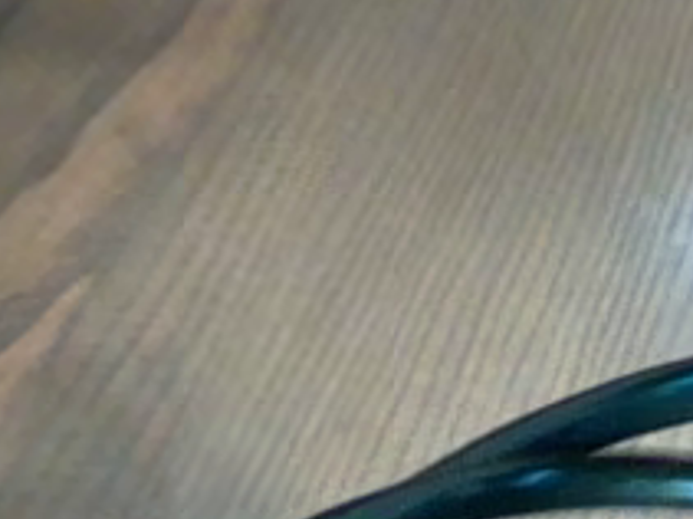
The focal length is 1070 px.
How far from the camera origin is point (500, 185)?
0.999 feet

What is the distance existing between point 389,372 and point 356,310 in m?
0.017

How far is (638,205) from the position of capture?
0.329 metres

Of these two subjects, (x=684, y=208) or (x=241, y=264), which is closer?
(x=241, y=264)

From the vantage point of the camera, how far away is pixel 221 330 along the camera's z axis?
0.811 ft

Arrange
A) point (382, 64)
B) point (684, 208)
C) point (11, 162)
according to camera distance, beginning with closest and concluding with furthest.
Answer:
point (11, 162)
point (382, 64)
point (684, 208)

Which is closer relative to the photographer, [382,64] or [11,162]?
[11,162]

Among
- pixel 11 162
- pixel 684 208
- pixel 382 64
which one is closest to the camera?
pixel 11 162

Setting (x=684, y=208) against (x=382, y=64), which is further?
(x=684, y=208)

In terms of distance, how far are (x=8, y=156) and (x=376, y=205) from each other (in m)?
0.092

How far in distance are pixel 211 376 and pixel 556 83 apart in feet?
0.502

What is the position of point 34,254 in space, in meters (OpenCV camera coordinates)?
(-0.067, -0.001, 0.234)

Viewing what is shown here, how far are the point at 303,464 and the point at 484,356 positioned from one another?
0.204 ft

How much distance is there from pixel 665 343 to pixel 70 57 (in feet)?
0.598

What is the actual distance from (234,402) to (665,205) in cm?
16.3

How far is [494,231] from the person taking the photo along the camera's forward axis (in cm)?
29.7

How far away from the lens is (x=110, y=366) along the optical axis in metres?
0.232

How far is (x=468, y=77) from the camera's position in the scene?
1.031ft

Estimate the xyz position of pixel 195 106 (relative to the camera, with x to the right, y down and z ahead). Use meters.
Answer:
(-0.036, -0.037, 0.267)

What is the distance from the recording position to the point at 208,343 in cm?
24.4

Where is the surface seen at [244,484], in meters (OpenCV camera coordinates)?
(-0.022, 0.050, 0.235)

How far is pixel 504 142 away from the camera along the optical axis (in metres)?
0.311

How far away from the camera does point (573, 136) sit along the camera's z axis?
326mm
